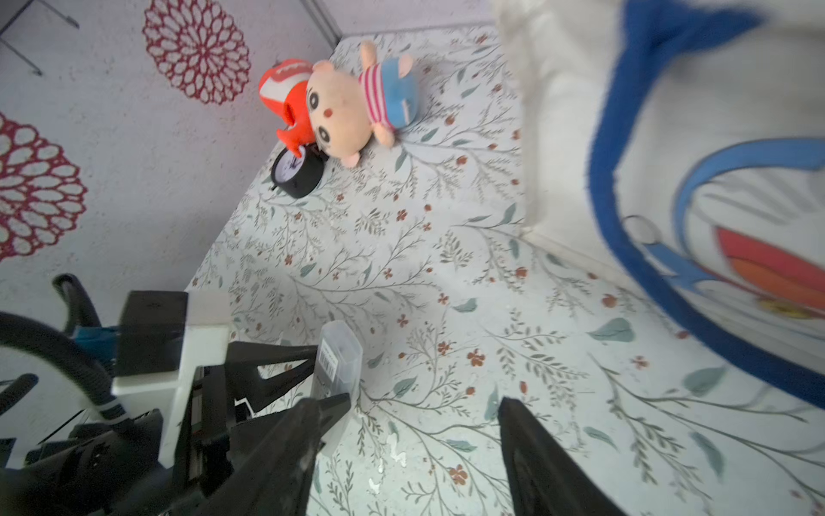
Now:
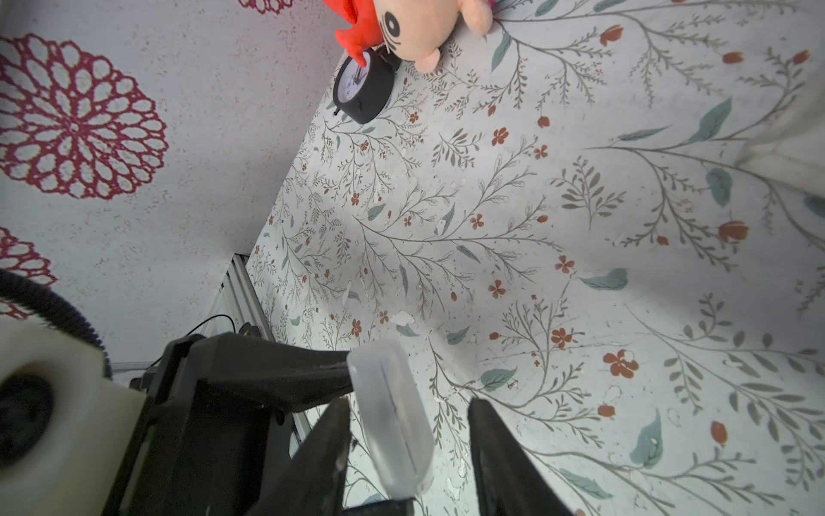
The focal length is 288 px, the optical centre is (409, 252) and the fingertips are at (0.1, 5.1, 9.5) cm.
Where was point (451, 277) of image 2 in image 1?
[370, 316]
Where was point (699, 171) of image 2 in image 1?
[505, 240]
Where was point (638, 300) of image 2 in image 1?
[482, 316]
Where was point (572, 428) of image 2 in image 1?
[452, 408]
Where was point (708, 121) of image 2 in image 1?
[507, 214]
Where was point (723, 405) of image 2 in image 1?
[524, 370]
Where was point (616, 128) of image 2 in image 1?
[466, 214]
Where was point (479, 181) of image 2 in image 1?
[388, 245]
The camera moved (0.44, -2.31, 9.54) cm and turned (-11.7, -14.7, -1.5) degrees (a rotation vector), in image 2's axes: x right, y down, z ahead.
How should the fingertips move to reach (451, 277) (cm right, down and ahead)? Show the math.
Match in image 1: (370, 316)
Lens distortion: small, but non-square pixels can throw off triangulation
Depth: about 27.8 cm
Right of the camera: about 4.1 cm
Down from the camera: about 2.2 cm
Offset = (right, down, depth) - fingertips = (4.1, 2.2, 27.8) - (0.1, 5.1, 9.5) = (4.0, -2.9, 18.3) cm
Is that point where the fingertips would close? no
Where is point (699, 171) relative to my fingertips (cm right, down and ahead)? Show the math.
Match in image 1: (505, 240)
Lens distortion: small
Without the rotation = (505, 240) rotated by (11.7, 14.7, 1.5) degrees = (603, 178)
Shift in x = 603 - 699 = -96 px
Pixels from centre = 603 - 409 = 194 px
Depth = (focal length * move right - pixels from centre * move ahead) / shift = (288 * 0.44 - 194 * 9.54) / (-96) = (126.72 - 1850.76) / (-96) = -1724.04 / (-96) = 18.0 cm
Right of the camera: about 18.2 cm
Down from the camera: about -4.7 cm
Offset = (right, down, depth) - fingertips = (18.2, -4.7, 18.0) - (0.1, 5.1, 9.5) = (18.1, -9.8, 8.5) cm
Is that point where the fingertips would close? no
